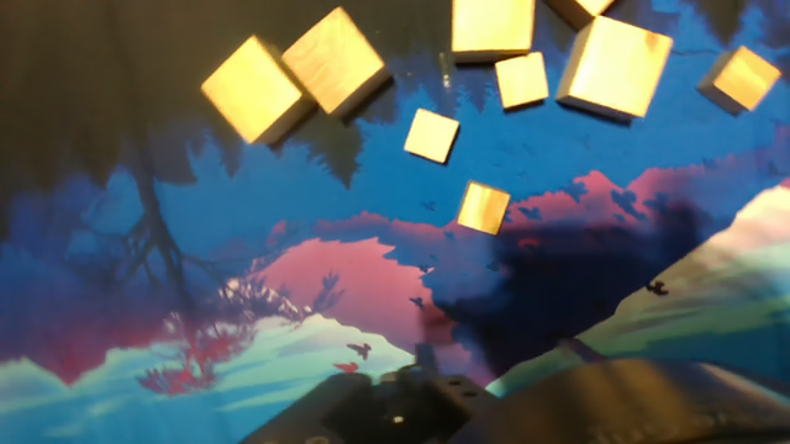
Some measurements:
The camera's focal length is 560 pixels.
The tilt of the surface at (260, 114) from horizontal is 1 deg.
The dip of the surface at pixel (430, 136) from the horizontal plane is 1 deg.
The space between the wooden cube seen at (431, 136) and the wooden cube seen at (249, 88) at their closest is 0.071 m.
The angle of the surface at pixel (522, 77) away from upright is 89 deg.
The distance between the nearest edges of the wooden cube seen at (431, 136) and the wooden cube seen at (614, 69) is 0.066 m.
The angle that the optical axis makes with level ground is 79 deg.
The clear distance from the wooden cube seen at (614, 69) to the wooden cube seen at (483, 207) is 0.069 m.
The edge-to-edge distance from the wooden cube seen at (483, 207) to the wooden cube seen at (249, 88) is 0.123 m.
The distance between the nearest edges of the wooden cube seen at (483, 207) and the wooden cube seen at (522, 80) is 0.053 m.
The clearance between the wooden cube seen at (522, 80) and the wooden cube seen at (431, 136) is 0.032 m.
